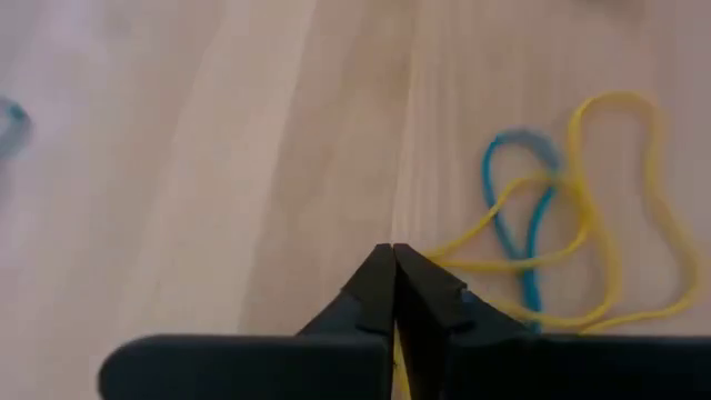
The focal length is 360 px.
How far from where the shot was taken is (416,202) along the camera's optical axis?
13.4 centimetres

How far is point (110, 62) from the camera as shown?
0.176m

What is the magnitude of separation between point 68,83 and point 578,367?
22.6 cm

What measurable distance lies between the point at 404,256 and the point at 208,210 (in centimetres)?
8.5

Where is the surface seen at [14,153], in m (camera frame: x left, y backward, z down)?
(0.154, -0.160, -0.022)

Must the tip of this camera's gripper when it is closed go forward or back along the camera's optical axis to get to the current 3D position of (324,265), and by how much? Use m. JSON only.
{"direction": "forward", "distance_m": 0.019}

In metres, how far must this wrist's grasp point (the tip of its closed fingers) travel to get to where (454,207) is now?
0.038

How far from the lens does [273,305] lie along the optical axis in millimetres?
125

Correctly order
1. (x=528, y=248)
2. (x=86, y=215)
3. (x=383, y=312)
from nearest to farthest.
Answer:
(x=383, y=312), (x=528, y=248), (x=86, y=215)

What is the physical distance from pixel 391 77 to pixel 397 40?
0.069ft

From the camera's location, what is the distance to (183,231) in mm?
138

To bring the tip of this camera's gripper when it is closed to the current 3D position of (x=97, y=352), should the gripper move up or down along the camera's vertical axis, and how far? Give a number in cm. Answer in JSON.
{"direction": "down", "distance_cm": 3.3}

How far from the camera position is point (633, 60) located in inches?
5.78

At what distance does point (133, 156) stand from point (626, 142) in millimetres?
198

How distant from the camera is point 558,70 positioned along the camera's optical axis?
0.488ft

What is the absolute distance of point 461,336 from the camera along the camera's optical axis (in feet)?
0.188

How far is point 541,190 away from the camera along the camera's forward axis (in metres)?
0.131

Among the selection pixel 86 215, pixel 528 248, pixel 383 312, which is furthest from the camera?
pixel 86 215

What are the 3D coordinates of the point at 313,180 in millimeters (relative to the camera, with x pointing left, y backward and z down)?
(17, -141, -9)

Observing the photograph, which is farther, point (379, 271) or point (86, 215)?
point (86, 215)

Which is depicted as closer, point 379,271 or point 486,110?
point 379,271

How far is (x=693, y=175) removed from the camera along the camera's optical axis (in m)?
0.128

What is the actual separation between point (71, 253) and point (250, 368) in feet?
0.477

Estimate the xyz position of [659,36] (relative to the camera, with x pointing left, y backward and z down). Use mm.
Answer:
(-126, -150, -70)

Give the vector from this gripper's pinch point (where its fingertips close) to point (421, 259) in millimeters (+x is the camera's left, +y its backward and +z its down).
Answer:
(-6, 17, -5)

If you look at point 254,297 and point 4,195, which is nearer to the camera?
point 254,297
